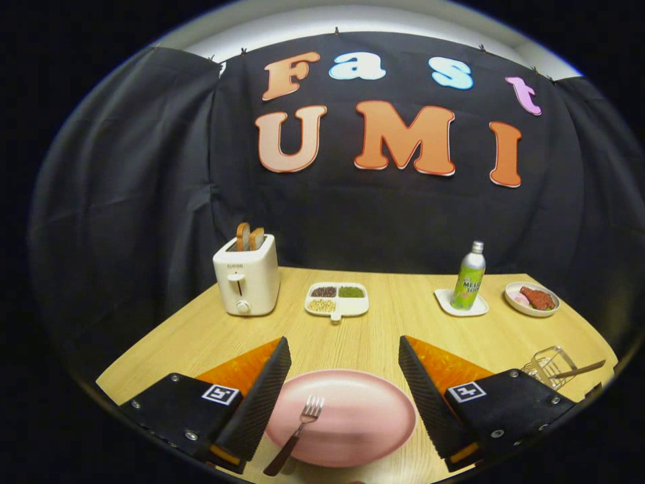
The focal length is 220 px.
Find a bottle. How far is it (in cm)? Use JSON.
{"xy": [471, 269], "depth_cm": 45.8}
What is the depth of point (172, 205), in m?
0.694
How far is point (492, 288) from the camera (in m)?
0.598
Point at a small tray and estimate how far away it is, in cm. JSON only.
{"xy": [349, 306], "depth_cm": 51.5}
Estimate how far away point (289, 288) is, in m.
0.626
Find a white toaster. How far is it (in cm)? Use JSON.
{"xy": [248, 267], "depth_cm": 42.9}
